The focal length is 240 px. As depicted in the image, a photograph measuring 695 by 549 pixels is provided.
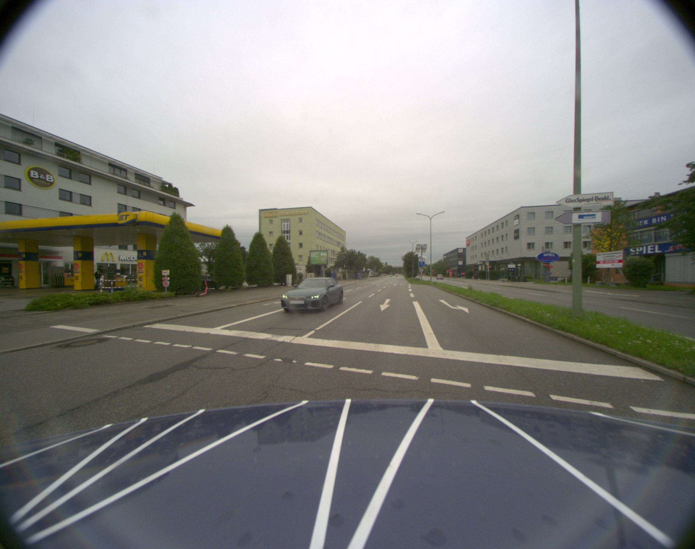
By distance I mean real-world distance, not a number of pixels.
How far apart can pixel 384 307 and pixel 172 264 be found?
13.3 meters

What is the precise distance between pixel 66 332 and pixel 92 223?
14189mm

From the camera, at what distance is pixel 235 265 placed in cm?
2037

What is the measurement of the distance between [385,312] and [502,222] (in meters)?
64.6

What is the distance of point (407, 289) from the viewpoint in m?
25.1

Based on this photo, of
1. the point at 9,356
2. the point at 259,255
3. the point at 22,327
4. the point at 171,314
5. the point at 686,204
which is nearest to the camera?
the point at 9,356

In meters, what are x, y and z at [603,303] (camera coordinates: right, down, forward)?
(15.01, 1.52, 14.36)

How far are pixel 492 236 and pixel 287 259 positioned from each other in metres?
61.8

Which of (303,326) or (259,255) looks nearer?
(303,326)

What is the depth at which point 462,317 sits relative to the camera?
29.7 ft

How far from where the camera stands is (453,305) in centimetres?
1235

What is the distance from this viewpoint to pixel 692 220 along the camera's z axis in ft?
51.2

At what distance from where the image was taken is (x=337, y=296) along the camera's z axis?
1240 centimetres

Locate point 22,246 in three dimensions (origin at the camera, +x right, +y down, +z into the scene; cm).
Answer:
(-2979, -277, 2228)

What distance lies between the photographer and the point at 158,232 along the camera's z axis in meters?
18.4

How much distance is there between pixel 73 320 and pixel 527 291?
30.8m

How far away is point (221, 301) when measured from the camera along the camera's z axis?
14.6m

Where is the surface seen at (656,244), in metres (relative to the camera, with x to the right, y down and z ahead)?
(33.37, -3.50, 26.48)

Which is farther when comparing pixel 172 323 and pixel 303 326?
pixel 172 323

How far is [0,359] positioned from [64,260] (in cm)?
3617

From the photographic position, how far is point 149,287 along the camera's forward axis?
64.3 ft

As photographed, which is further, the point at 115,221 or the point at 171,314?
the point at 115,221

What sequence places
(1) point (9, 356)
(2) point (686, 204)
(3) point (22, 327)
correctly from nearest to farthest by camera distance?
(1) point (9, 356), (3) point (22, 327), (2) point (686, 204)
